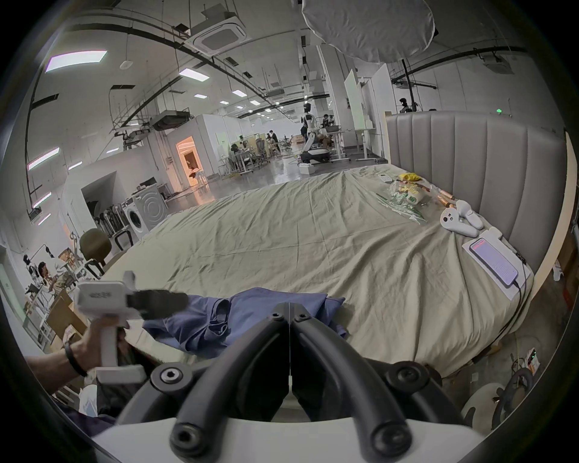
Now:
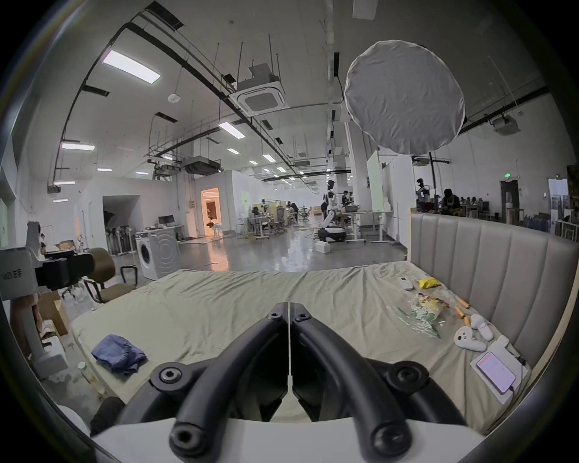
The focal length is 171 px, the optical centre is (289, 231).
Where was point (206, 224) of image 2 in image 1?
[189, 175]
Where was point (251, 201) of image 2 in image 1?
[229, 140]
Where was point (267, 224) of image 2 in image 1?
[249, 160]
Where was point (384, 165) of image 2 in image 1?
[362, 84]
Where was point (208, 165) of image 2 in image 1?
[176, 116]
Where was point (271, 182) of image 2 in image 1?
[247, 118]
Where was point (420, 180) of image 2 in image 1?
[403, 100]
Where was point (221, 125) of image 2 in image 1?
[181, 73]
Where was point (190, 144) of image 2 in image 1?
[153, 102]
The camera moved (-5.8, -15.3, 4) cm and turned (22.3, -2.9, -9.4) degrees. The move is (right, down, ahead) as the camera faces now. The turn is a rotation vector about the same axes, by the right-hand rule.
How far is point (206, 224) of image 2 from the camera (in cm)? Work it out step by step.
In image 1: (189, 175)
Lens distortion: too large to triangulate
Estimated depth: about 751.1 cm
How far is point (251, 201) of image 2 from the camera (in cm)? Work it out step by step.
In image 1: (229, 140)
Lens distortion: too large to triangulate
Estimated depth: about 785.6 cm
